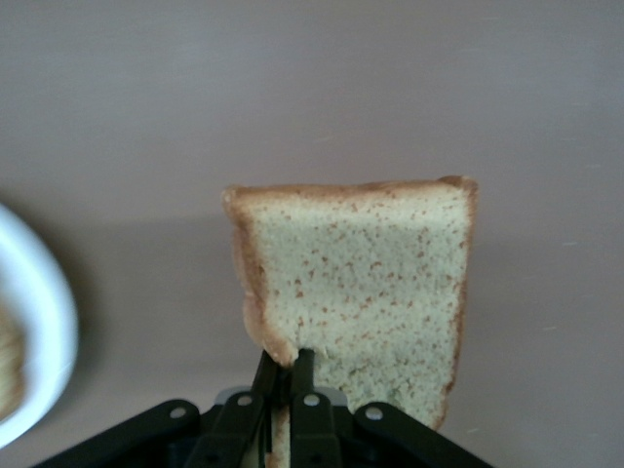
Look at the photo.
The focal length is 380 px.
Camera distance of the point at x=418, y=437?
0.099 metres
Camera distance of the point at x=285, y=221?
0.149 metres
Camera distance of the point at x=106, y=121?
0.282 metres
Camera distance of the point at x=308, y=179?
0.305 metres
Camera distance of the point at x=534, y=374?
0.365 metres
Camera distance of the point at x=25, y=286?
0.283 metres
